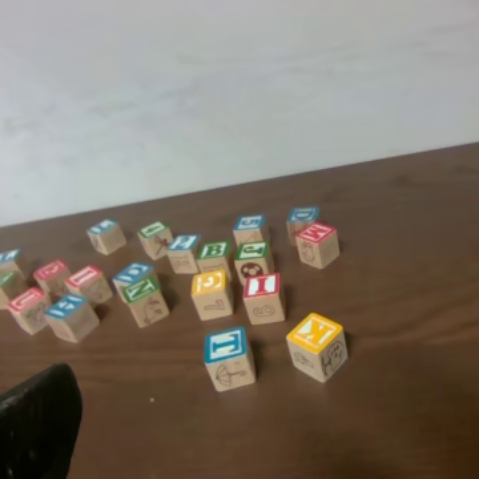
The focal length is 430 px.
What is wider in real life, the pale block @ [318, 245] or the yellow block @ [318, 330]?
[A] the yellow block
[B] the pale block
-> B
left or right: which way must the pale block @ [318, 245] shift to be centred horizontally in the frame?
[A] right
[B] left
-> B
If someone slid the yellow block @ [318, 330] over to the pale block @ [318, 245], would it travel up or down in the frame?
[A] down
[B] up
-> B
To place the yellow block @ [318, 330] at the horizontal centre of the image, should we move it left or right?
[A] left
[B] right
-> A
